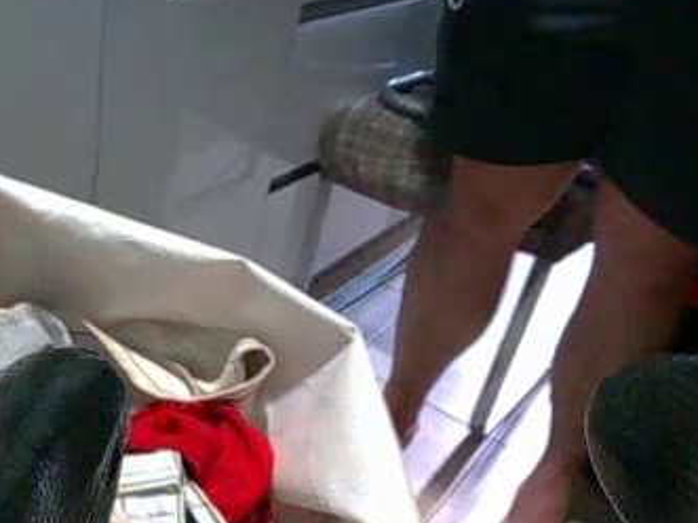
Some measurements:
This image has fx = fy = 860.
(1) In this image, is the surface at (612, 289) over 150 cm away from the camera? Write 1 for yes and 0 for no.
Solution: 0
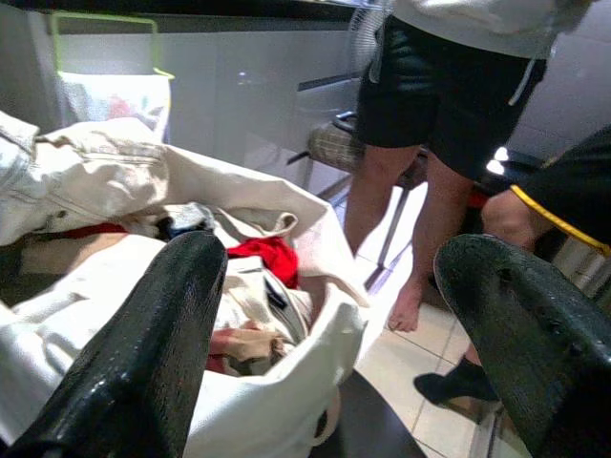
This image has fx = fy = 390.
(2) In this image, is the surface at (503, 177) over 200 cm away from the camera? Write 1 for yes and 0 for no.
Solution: 0
